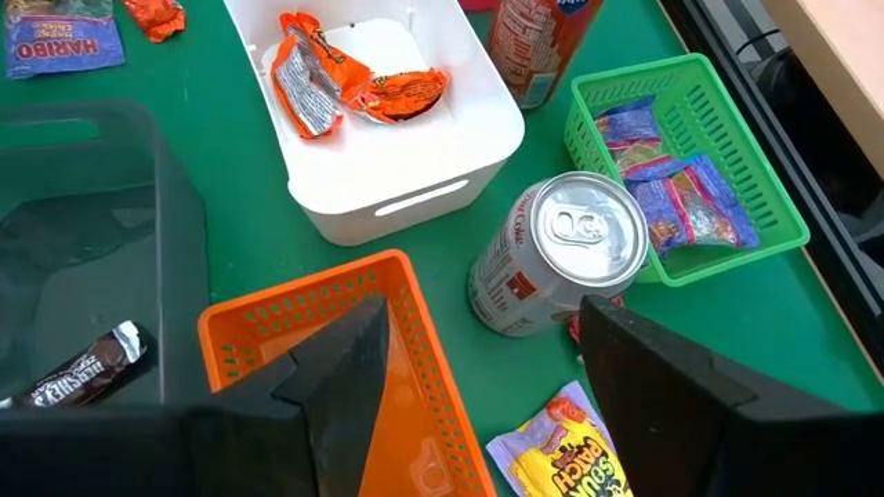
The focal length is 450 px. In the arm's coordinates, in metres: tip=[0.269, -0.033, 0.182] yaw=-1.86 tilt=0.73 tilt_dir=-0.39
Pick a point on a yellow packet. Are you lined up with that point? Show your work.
Yellow packet: pixel (567, 449)
Where the gripper would land if it went straight down: (437, 376)
Offset right in the image: about 0.079 m
Offset up in the image: about -0.038 m
Image right, in the arm's axes = (cos(yaw), sin(yaw)) = (cos(-1.86), sin(-1.86)) = (-0.285, -0.958)
Image up, in the arm's axes = (-sin(yaw), cos(yaw)) = (0.958, -0.285)
Move = offset right * image right + offset up * image up = 0.079 * (-0.285, -0.958) + (-0.038) * (0.958, -0.285) = (-0.059, -0.065) m
Goal = tip + move = (0.269, -0.033) + (-0.059, -0.065) = (0.210, -0.098) m
Length of the move = sqrt((-0.059)^2 + (-0.065)^2) = 0.088 m
Lined up (within 0.02 m)? 0.088 >= 0.02, so no
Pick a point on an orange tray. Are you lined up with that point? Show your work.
Orange tray: pixel (404, 402)
Where the gripper would land if it went straight down: (437, 376)
Offset right in the image: about -0.016 m
Offset up in the image: about -0.011 m
Image right, in the arm's axes = (cos(yaw), sin(yaw)) = (cos(-1.86), sin(-1.86)) = (-0.285, -0.958)
Image up, in the arm's axes = (-sin(yaw), cos(yaw)) = (0.958, -0.285)
Move = offset right * image right + offset up * image up = -0.016 * (-0.285, -0.958) + (-0.011) * (0.958, -0.285) = (-0.006, 0.018) m
Goal = tip + move = (0.269, -0.033) + (-0.006, 0.018) = (0.263, -0.015) m
Length of the move = sqrt((-0.006)^2 + 0.018^2) = 0.019 m
Lined up (within 0.02 m)? 0.019 < 0.02, so yes
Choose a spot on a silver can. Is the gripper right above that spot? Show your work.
Silver can: pixel (561, 269)
Where the gripper would land if it went straight down: (437, 376)
Offset right in the image: about 0.046 m
Offset up in the image: about 0.037 m
Image right, in the arm's axes = (cos(yaw), sin(yaw)) = (cos(-1.86), sin(-1.86)) = (-0.285, -0.958)
Image up, in the arm's axes = (-sin(yaw), cos(yaw)) = (0.958, -0.285)
Move = offset right * image right + offset up * image up = 0.046 * (-0.285, -0.958) + 0.037 * (0.958, -0.285) = (0.022, -0.055) m
Goal = tip + move = (0.269, -0.033) + (0.022, -0.055) = (0.291, -0.088) m
Length of the move = sqrt(0.022^2 + (-0.055)^2) = 0.059 m
Lined up (within 0.02 m)? 0.059 >= 0.02, so no
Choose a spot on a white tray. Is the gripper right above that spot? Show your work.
White tray: pixel (413, 164)
Where the gripper would land if it went straight down: (437, 376)
Offset right in the image: about -0.014 m
Offset up in the image: about 0.153 m
Image right, in the arm's axes = (cos(yaw), sin(yaw)) = (cos(-1.86), sin(-1.86)) = (-0.285, -0.958)
Image up, in the arm's axes = (-sin(yaw), cos(yaw)) = (0.958, -0.285)
Move = offset right * image right + offset up * image up = -0.014 * (-0.285, -0.958) + 0.153 * (0.958, -0.285) = (0.151, -0.030) m
Goal = tip + move = (0.269, -0.033) + (0.151, -0.030) = (0.420, -0.063) m
Length of the move = sqrt(0.151^2 + (-0.030)^2) = 0.154 m
Lined up (within 0.02 m)? 0.154 >= 0.02, so no
